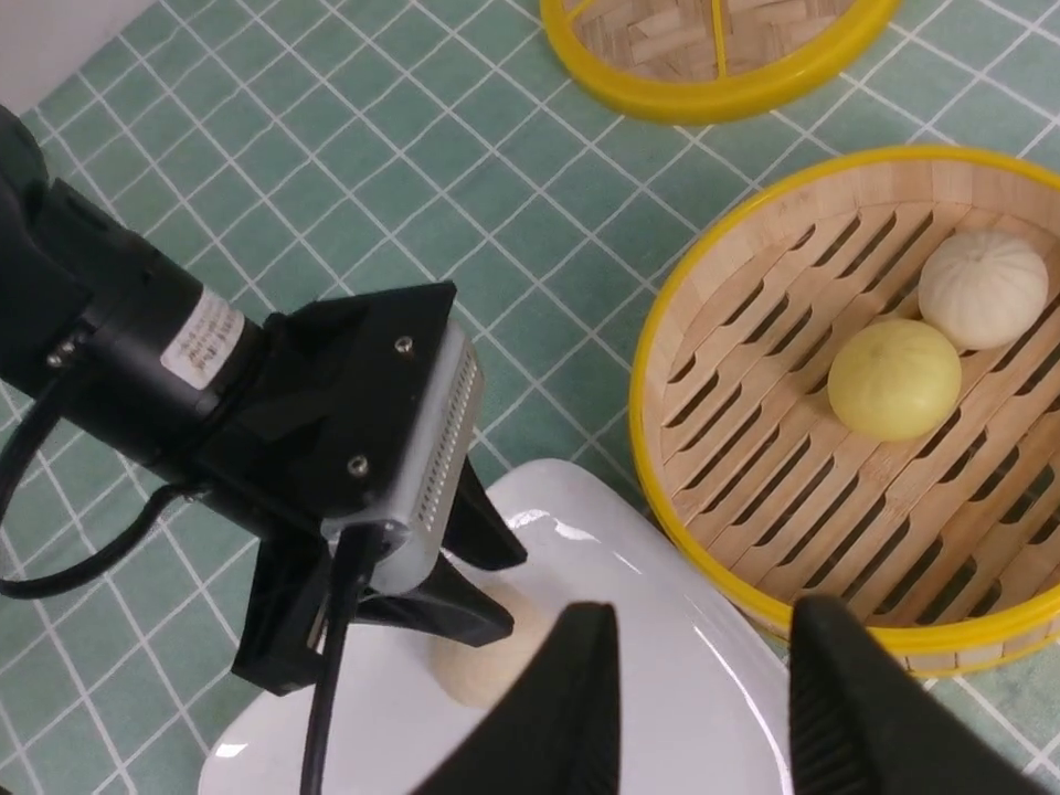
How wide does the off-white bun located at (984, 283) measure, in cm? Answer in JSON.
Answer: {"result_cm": 5.1}
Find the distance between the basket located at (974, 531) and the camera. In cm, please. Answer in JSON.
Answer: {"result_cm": 41.0}
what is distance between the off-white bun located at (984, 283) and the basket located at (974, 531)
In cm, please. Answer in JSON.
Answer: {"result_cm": 10.2}
